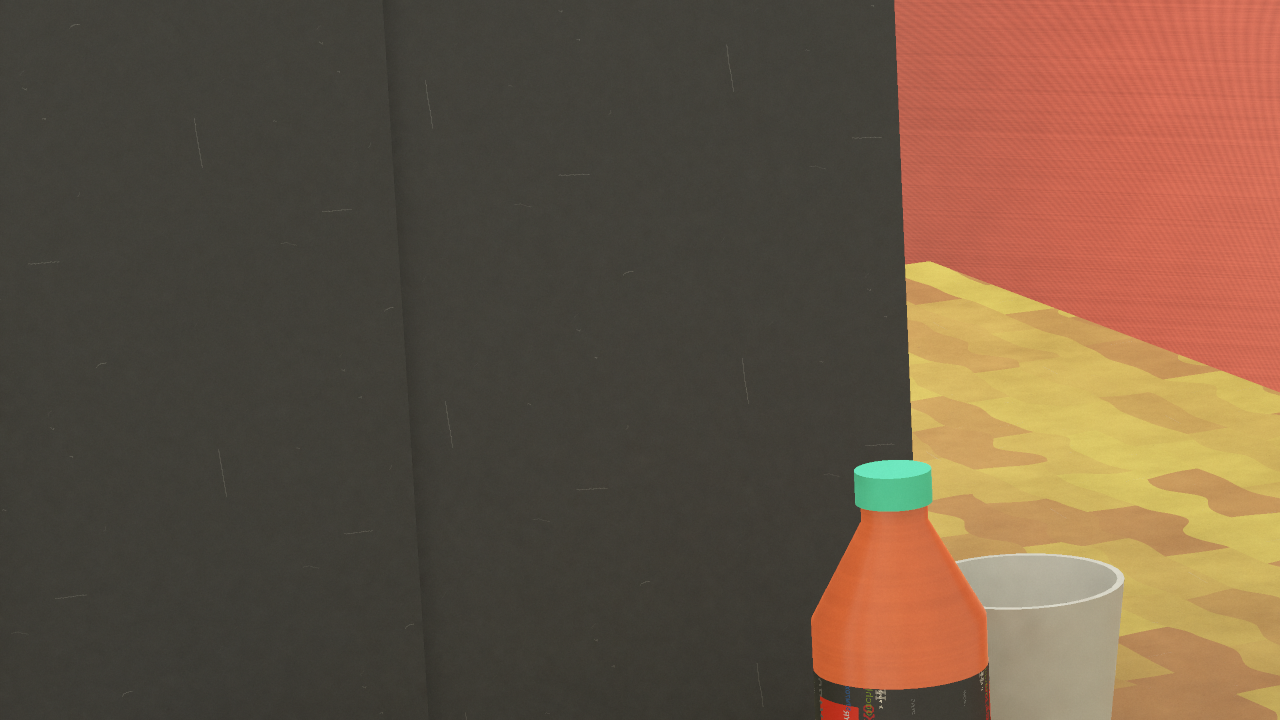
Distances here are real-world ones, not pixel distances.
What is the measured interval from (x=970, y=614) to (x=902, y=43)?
138.87 inches

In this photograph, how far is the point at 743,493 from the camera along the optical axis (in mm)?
1980

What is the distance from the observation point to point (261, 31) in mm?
1842

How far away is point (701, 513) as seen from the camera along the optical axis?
6.477ft

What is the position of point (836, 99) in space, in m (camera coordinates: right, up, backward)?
(0.081, 0.107, -1.964)

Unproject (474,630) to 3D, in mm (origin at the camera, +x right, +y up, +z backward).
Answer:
(-67, -110, -1944)

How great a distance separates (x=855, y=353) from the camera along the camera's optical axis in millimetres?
1988

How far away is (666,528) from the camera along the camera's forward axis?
1.969 metres

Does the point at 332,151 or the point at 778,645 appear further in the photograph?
the point at 778,645

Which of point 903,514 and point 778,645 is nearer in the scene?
point 903,514

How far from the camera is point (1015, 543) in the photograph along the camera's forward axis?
2.480m

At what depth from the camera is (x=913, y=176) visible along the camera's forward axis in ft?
17.604

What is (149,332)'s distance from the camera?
1833mm

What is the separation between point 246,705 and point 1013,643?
0.321m

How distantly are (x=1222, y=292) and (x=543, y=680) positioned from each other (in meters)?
3.349

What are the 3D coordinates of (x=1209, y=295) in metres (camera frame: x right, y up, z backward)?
(0.625, 0.071, -5.240)

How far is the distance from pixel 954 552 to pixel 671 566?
0.518 metres

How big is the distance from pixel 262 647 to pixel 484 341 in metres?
0.153

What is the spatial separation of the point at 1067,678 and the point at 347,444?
32.0 cm

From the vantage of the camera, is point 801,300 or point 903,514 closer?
point 903,514

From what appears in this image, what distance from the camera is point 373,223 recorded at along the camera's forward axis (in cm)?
188.6
